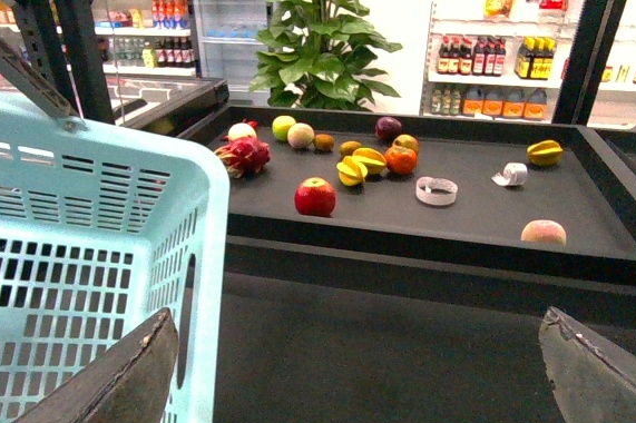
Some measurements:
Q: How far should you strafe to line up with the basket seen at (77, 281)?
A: 25.3 centimeters to the left
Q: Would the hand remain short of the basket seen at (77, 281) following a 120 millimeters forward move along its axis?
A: Yes
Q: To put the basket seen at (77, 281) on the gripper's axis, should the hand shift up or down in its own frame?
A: Down
